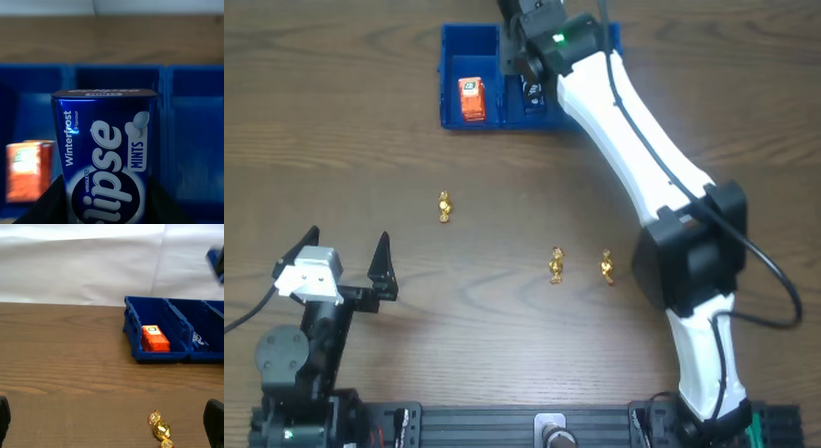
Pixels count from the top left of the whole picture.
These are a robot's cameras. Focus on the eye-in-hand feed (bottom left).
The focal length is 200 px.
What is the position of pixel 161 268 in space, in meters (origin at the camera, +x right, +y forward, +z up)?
(0.140, 0.580, 0.194)

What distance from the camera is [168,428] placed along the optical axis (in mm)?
273

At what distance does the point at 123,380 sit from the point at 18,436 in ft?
0.594

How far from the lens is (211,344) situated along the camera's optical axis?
46.1 cm

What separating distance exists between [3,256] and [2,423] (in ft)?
1.816

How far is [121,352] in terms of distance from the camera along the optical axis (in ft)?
1.403

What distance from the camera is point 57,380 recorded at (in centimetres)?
33.9

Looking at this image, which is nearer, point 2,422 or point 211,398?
point 2,422

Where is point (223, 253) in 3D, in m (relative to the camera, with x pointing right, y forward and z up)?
(0.183, 0.337, 0.135)

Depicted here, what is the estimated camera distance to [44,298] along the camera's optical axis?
23.34 inches

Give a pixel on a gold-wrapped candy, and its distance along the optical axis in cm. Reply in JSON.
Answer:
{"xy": [160, 428], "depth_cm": 26.8}

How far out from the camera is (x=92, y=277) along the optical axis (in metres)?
0.573

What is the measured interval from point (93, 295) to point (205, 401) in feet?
1.338

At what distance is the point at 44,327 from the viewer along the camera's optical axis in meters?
0.486

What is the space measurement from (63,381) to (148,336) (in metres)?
0.183

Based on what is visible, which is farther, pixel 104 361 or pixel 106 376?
pixel 104 361

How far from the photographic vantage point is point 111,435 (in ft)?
0.868

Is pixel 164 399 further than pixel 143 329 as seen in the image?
No

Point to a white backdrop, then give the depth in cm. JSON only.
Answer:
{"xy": [32, 261], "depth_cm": 53.7}
